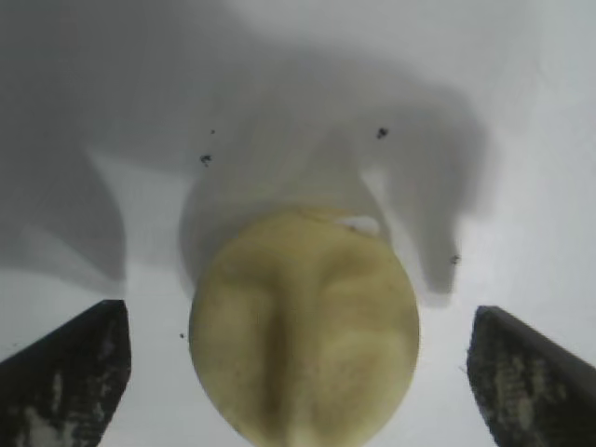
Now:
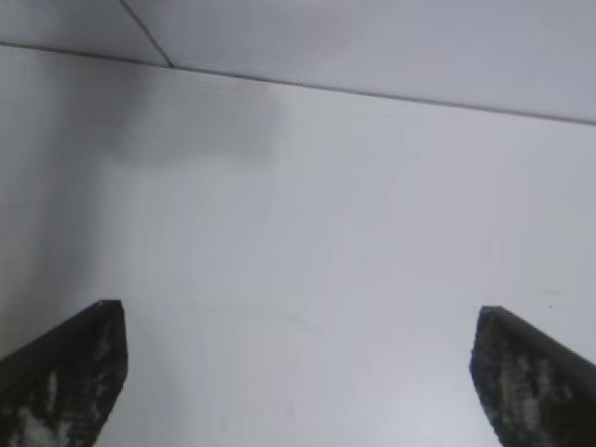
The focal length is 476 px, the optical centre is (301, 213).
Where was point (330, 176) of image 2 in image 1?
out of view
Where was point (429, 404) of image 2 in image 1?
out of view
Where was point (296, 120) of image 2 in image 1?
out of view
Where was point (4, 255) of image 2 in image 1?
out of view
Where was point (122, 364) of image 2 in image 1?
on the gripper
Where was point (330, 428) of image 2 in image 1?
[423, 131]
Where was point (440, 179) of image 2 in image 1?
out of view
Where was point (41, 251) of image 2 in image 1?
out of view
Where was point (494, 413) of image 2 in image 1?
on the gripper
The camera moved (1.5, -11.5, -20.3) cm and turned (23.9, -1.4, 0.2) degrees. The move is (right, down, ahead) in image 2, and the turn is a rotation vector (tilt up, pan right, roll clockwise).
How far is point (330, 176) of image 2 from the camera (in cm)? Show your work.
Match in image 1: out of view, so can't triangulate
Estimated depth: about 35.0 cm
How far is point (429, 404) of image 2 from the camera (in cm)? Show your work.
Match in image 1: out of view, so can't triangulate
Estimated depth: about 32.6 cm
